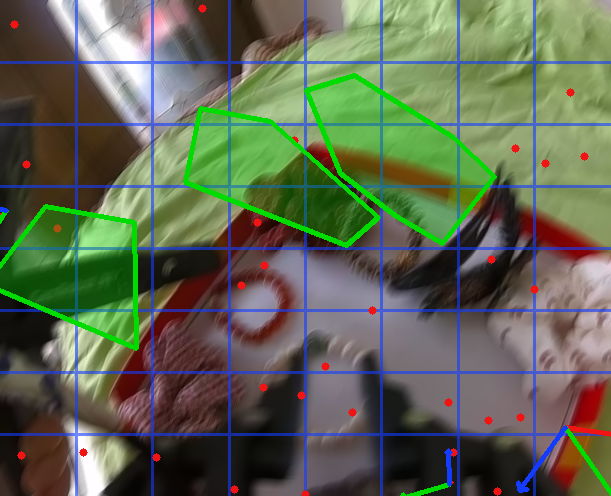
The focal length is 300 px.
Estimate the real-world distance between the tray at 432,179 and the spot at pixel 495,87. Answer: 251mm
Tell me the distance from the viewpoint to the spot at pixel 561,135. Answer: 215mm
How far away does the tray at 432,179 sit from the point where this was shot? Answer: 195mm
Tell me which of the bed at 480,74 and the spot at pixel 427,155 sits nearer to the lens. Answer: The spot at pixel 427,155
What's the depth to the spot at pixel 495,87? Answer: 291mm
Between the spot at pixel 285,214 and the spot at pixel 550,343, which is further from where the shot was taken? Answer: The spot at pixel 285,214
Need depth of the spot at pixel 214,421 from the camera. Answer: 138mm
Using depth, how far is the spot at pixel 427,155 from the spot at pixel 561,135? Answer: 176mm
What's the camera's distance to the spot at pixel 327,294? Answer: 185mm
